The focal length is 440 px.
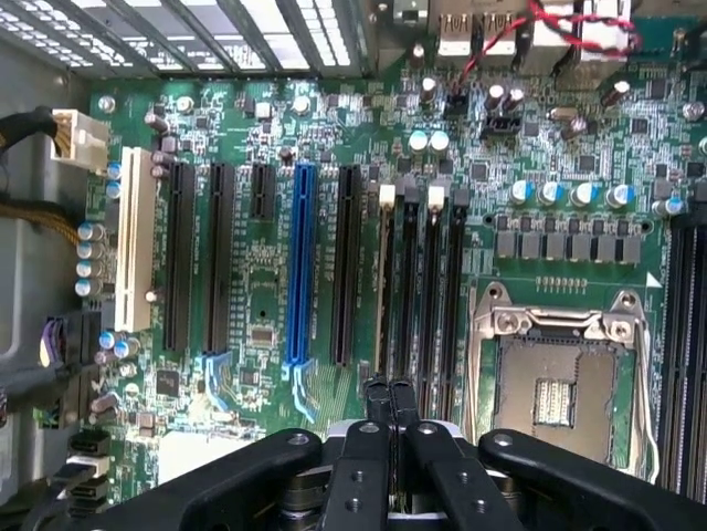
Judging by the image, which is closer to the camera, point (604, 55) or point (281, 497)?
point (281, 497)

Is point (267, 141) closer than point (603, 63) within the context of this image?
No

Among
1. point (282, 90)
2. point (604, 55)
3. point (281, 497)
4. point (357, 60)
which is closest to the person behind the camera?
point (281, 497)

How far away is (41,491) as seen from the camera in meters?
0.21

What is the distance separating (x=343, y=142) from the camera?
202 millimetres

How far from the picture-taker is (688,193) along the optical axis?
183 millimetres

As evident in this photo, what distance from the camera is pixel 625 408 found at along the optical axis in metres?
0.19

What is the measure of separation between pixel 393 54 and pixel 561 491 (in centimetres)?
18.3

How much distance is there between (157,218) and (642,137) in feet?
0.74

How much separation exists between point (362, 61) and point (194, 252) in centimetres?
11.7

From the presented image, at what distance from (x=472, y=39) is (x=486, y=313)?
0.392ft

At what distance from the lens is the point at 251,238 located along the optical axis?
20.9 cm

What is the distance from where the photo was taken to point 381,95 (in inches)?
7.87

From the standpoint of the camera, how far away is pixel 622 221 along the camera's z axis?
18.6 cm

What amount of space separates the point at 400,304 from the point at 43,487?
0.648 ft

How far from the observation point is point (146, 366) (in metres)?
0.22

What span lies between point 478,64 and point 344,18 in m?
0.07

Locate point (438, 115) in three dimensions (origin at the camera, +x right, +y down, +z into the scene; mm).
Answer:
(39, -70, 197)

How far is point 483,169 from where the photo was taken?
0.637ft

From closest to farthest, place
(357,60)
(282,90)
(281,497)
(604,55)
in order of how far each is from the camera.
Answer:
(281,497) → (604,55) → (357,60) → (282,90)

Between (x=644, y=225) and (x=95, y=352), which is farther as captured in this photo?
(x=95, y=352)

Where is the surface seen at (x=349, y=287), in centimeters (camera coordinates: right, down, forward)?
(-0.1, 0.7, 19.3)

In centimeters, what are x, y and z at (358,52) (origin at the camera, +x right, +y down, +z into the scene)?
(0.2, -8.9, 17.7)
